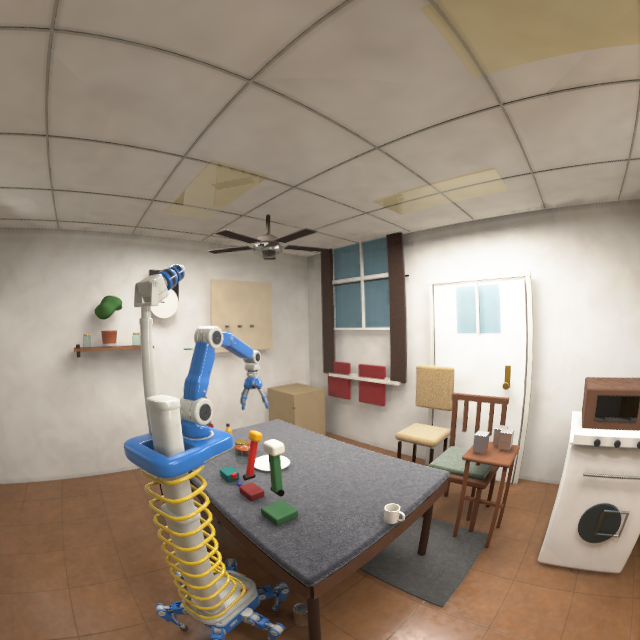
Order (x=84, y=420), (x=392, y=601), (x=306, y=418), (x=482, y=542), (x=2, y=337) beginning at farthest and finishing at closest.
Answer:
(x=306, y=418), (x=84, y=420), (x=2, y=337), (x=482, y=542), (x=392, y=601)

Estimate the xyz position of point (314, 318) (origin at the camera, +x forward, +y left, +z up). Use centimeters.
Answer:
(474.8, 8.5, 2.3)

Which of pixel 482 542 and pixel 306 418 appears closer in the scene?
pixel 482 542

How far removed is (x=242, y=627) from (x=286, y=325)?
384.8 cm

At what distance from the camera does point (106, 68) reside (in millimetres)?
743

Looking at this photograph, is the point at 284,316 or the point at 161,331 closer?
the point at 161,331

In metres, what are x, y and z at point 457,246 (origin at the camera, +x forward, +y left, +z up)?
(3.070, -1.498, 0.801)

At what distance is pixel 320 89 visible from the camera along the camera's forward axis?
1132 mm

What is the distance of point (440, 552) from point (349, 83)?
2.877 m

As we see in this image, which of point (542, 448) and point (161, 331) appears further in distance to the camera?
point (161, 331)

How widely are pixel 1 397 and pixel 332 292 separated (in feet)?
14.446

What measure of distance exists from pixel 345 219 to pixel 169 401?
2584mm

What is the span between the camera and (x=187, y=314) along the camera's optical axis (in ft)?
11.491

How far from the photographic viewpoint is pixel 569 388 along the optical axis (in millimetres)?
2192

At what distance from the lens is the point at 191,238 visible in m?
3.459

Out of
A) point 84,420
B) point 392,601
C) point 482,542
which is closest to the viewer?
point 392,601

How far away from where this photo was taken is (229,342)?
1.338 m

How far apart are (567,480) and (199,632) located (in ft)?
7.517

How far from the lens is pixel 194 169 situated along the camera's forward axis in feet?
5.941

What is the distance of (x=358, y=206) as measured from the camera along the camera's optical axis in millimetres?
2691

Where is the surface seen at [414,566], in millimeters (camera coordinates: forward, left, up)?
(1558, -642, -1675)

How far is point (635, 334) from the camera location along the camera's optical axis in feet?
5.607

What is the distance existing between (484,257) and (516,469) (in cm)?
221.1
